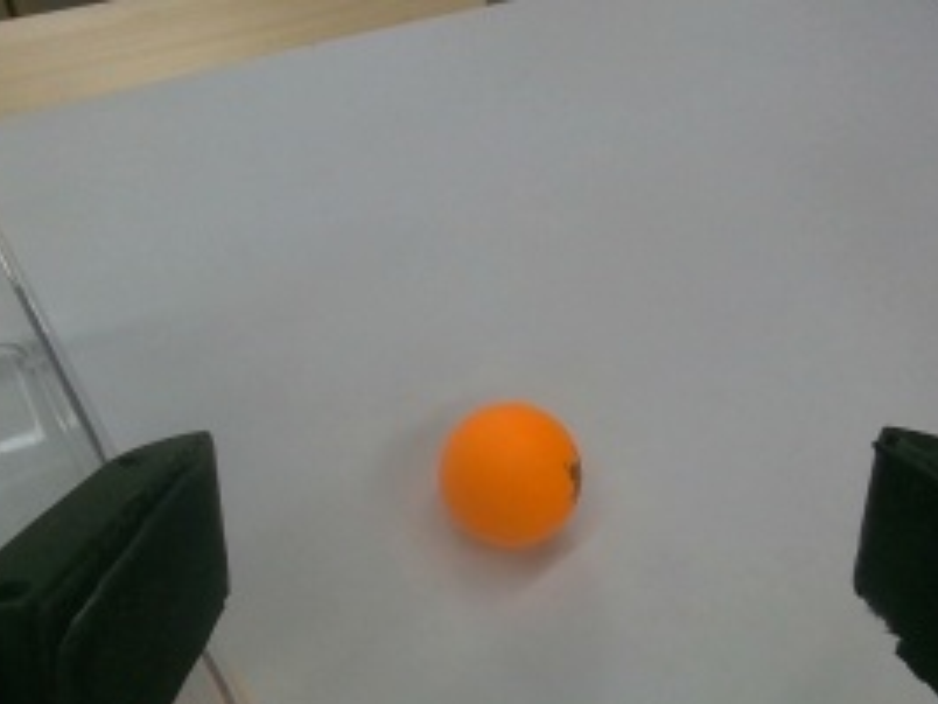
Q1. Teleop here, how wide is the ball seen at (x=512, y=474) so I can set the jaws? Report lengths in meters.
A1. Around 0.037m.

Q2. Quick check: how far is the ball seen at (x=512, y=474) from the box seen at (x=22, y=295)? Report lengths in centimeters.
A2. Around 17.0cm.

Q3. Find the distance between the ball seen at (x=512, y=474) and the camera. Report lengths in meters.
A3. Around 0.198m.

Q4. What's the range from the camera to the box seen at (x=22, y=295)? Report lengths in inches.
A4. Around 9.6in.

